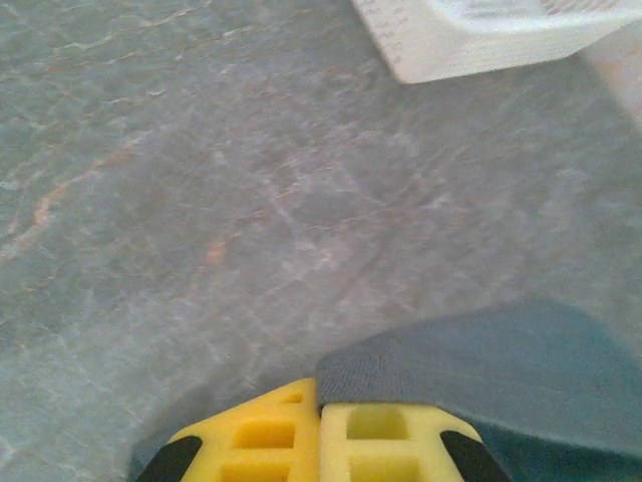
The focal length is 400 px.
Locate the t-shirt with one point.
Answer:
[502, 373]

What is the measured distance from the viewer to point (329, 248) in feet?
1.01

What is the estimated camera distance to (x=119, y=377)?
235 mm

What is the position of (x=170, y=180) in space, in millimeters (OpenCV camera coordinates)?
(-107, -45, 289)

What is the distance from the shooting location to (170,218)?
27.9 centimetres

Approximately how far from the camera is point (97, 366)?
234 millimetres

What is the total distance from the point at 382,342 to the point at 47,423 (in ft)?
0.70

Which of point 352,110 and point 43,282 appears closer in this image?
point 43,282

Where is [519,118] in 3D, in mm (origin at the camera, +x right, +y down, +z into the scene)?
(226, -137, 436)

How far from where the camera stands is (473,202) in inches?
14.60

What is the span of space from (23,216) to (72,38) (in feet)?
0.50

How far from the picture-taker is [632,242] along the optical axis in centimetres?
41.9

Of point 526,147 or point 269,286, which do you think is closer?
point 269,286

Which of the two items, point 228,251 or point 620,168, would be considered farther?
point 620,168

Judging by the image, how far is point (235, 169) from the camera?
0.31 meters

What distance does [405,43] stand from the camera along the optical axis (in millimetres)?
357

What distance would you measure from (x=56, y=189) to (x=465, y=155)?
35.2cm

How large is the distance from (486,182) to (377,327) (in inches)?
7.64
